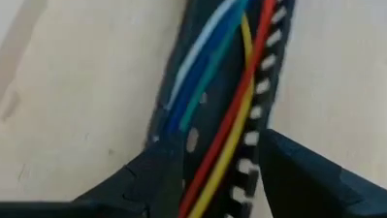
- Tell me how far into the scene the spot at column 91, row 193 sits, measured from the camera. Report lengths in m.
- The spot at column 91, row 193 sits 0.07 meters from the camera.
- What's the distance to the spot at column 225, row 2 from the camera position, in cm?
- The spot at column 225, row 2 lies at roughly 18 centimeters from the camera.
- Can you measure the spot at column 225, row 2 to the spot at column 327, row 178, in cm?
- The direct distance between the spot at column 225, row 2 and the spot at column 327, row 178 works out to 14 centimeters.
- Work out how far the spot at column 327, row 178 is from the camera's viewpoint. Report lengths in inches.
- The camera is separated from the spot at column 327, row 178 by 3 inches.
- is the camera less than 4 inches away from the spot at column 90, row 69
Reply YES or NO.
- NO
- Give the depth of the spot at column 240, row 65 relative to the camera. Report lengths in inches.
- The distance from the camera to the spot at column 240, row 65 is 7 inches.
